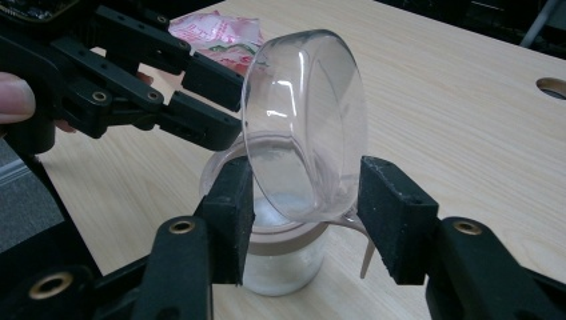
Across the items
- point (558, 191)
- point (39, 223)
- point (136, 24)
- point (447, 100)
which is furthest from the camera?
point (39, 223)

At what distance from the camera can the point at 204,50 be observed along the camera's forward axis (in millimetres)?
373

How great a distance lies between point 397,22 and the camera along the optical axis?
0.501 metres

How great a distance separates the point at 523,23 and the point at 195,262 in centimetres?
217.4

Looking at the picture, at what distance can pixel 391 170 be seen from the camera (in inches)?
3.43

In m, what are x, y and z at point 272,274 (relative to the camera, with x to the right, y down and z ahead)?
(-0.006, 0.072, 0.183)

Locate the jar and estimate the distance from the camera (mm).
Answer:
(285,260), 168 mm

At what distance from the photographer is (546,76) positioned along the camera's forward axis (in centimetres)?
38.6

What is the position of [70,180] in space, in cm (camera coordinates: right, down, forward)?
(-21.0, 2.1, 28.5)

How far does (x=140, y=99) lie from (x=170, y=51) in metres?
0.046

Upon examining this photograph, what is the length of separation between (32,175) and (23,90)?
1275 mm

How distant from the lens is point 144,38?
0.157 m

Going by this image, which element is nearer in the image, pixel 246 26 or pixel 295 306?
pixel 295 306

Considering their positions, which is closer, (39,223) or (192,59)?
(192,59)

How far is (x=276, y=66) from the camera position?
9.6 centimetres

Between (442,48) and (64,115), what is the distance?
48.5 cm

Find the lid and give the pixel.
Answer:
(303, 127)

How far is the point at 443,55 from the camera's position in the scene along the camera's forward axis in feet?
1.397

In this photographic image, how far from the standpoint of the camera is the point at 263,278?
0.618 ft
